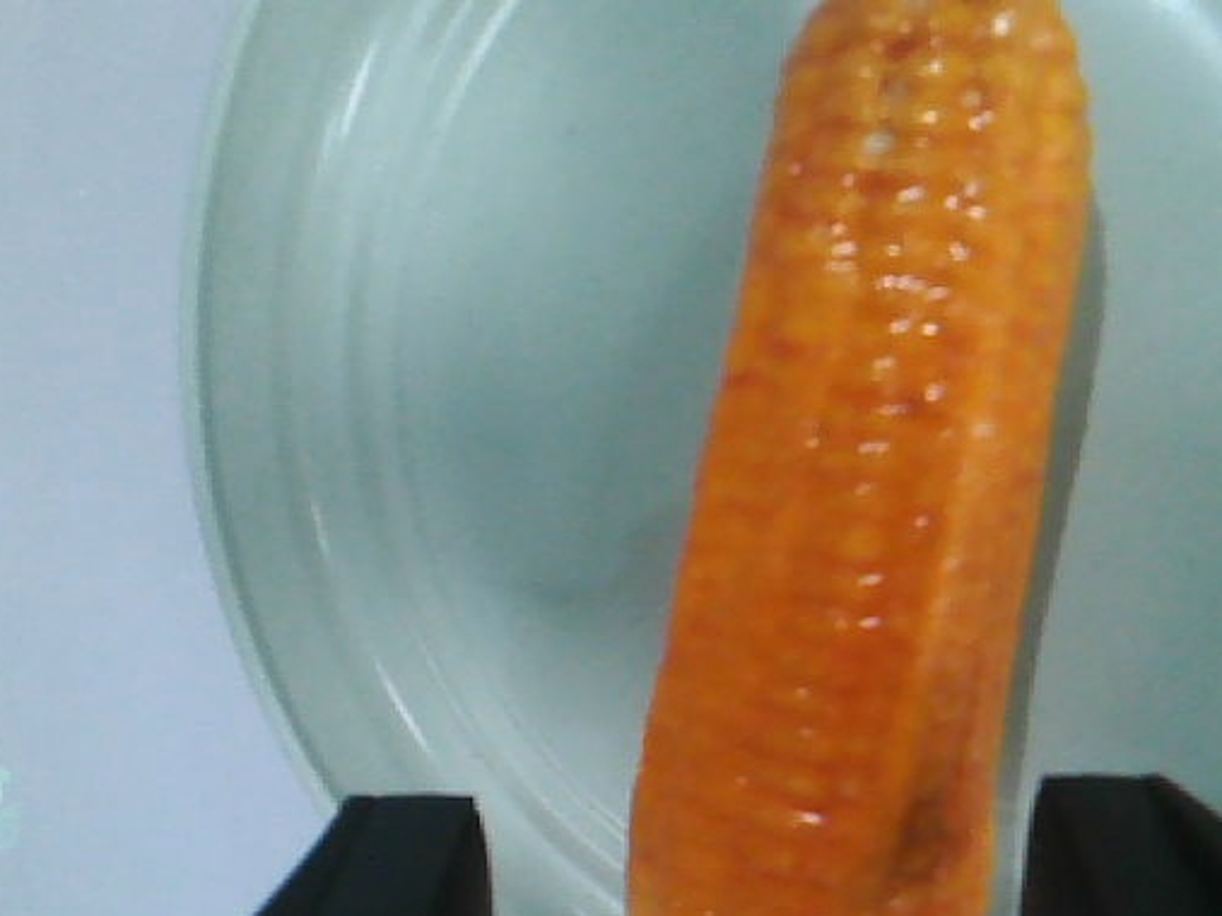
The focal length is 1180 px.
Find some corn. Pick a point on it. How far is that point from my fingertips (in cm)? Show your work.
Where the fingertips would meet: at (758, 876), depth ≈ 11.7 cm
Corn: at (823, 736), depth ≈ 12.4 cm
Forward = object depth − fingertip depth = 12.4 − 11.7 = 0.7 cm
Right of the fingertips ≈ 0.7 cm
Down from the fingertips ≈ -1.2 cm
Total distance = √(forward² + right² + down²) = √(0.7² + 0.7² + (-1.2)²) = 1.6 cm
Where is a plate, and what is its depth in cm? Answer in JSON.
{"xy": [480, 203], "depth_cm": 17.2}
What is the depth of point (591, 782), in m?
0.17
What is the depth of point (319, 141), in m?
0.17
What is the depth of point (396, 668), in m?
0.18
